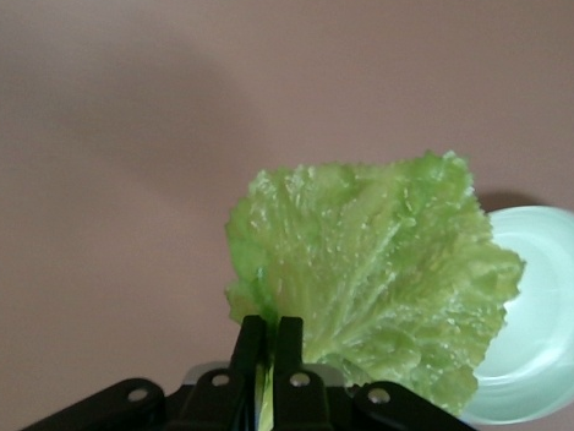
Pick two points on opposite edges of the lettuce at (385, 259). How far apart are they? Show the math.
True size ≈ 9.9 cm
Opposite edges: (242, 197), (505, 311)
Apparent size = √((505 − 242)² + (311 − 197)²) = 287 px
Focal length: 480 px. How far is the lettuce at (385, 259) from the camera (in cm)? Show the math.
Distance = focal length × true size ÷ apparent size = 480 × 9.9 ÷ 287 = 16.6 cm
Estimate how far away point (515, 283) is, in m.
0.164
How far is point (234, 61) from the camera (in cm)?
36.3
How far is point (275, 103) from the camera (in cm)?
37.3
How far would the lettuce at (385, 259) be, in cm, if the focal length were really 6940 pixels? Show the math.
Distance = focal length × true size ÷ apparent size = 6940 × 9.9 ÷ 287 = 239.4 cm
